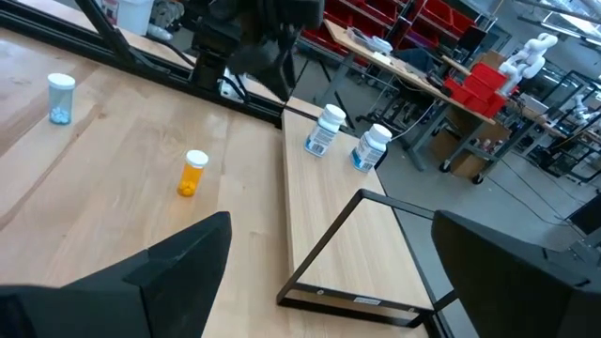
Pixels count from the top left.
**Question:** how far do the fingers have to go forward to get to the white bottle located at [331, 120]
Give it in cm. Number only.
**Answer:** 41

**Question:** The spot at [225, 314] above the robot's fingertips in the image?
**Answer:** no

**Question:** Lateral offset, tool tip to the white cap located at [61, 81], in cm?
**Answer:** left by 30

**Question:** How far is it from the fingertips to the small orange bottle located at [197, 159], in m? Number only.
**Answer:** 0.29

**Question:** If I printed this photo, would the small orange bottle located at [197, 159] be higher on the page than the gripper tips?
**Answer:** yes

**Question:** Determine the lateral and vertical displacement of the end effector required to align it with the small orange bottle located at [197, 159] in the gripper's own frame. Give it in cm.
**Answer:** left by 14; down by 6

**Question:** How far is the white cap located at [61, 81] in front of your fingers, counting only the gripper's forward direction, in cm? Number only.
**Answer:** 28

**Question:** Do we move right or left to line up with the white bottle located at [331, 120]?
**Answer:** right

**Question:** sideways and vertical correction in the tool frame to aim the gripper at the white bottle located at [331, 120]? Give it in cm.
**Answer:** right by 4; down by 5

